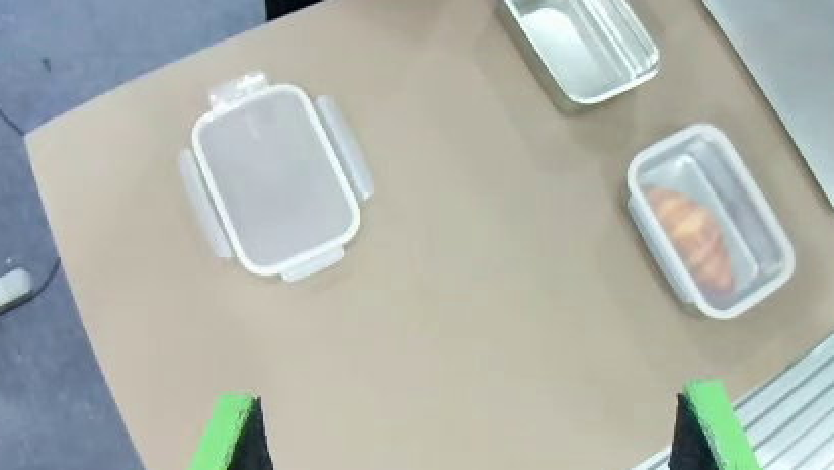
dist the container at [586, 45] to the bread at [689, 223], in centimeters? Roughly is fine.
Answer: roughly 24 cm
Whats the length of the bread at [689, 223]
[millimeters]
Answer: roughly 128 mm
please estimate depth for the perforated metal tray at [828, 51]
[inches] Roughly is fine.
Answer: roughly 35 in
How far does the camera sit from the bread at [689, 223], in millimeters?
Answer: roughly 736 mm
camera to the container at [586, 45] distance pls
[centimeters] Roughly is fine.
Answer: roughly 83 cm
